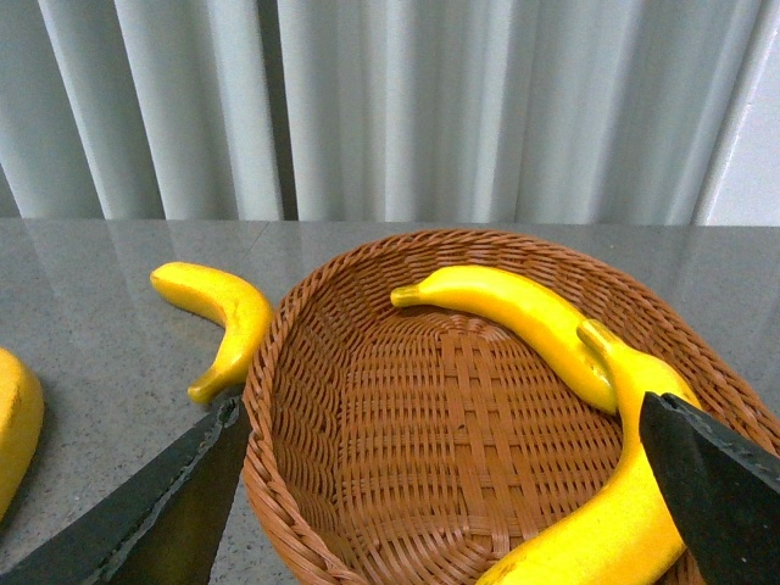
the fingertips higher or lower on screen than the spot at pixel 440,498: Higher.
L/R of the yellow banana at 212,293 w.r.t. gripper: Left.
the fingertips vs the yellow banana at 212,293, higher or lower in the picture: Lower.
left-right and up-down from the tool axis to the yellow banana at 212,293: Left: 150 mm, down: 119 mm.
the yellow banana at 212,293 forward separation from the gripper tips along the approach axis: 259 mm.
